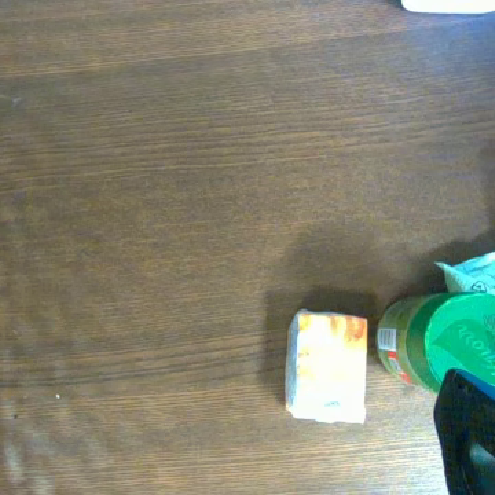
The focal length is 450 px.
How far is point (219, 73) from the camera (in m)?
0.393
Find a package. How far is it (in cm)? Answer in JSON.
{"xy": [326, 366], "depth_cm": 31.7}
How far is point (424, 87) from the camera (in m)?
0.380
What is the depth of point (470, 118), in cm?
37.4
